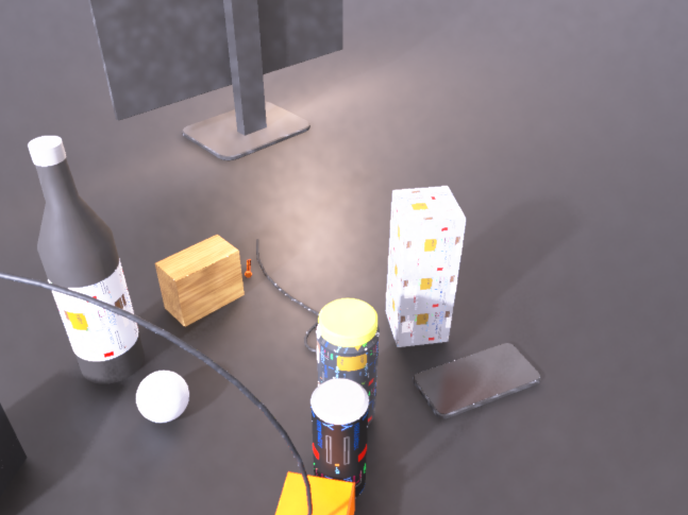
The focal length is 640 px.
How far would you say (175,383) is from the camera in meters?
0.707

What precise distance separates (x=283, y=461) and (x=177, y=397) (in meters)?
0.135

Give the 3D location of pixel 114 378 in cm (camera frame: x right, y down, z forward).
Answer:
(-27.5, 14.5, 77.0)

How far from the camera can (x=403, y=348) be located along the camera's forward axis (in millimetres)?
820

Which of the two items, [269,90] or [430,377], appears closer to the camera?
[430,377]

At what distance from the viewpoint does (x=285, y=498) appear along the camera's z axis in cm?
59.2

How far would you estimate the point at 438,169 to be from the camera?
3.905 feet

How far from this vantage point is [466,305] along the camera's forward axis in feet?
2.911

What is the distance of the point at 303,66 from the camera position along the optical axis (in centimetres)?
159.7

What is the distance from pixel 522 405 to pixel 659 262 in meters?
0.385

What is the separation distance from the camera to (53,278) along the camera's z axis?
26.74 inches

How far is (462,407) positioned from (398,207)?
9.52 inches

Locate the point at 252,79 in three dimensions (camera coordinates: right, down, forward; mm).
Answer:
(-174, -340, 1223)

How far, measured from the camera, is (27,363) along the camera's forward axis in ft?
2.619

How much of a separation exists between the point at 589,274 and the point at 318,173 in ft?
1.656
